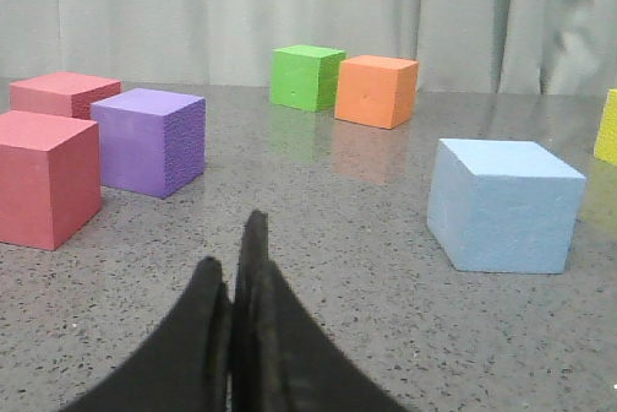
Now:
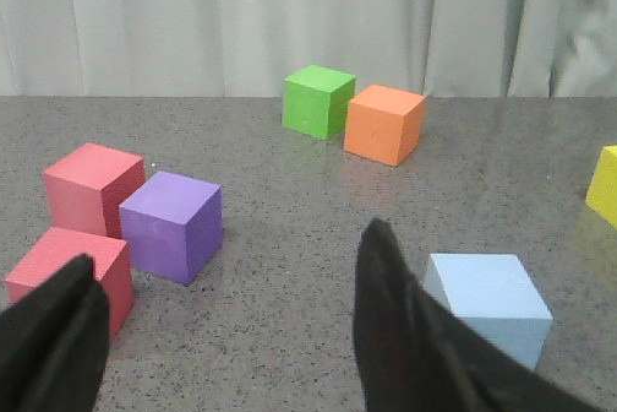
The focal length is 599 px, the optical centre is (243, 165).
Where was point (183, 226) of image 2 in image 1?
[162, 118]
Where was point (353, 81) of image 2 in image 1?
[343, 54]
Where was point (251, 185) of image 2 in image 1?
[237, 137]
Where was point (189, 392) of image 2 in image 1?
[162, 273]
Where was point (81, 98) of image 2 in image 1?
hidden
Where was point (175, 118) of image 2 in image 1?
hidden
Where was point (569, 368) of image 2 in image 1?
[605, 265]
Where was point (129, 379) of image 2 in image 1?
[90, 262]
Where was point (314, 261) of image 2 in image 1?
[306, 186]
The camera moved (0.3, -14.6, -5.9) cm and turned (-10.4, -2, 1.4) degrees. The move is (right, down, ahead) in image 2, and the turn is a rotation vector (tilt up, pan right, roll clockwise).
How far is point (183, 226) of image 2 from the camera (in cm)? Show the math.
Same point in image 1: (162, 118)
Lens distortion: small
With the camera's turn undone = (162, 118) rotated by (10.4, 2, -1.4) degrees = (179, 8)
Disparity in y = 8 − 226 = -218 px
Pixels from centre = 8 − 165 = -157 px
Depth = (focal length × move down − pixels from centre × move ahead) / disparity = (599 × (-14.6) − (-157) × (-5.9)) / (-218) = (-8745.4 − 926.3) / (-218) = -9671.7 / (-218) = 44.4 cm
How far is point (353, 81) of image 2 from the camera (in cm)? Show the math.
Same point in image 1: (343, 54)
Lens distortion: small
With the camera's turn undone = (343, 54) rotated by (10.4, 2, -1.4) degrees = (366, -68)
Disparity in y = -68 − 81 = -149 px
Pixels from centre = -68 − 165 = -233 px
Depth = (focal length × move down − pixels from centre × move ahead) / disparity = (599 × (-14.6) − (-233) × (-5.9)) / (-149) = (-8745.4 − 1374.7) / (-149) = -10120.1 / (-149) = 67.9 cm
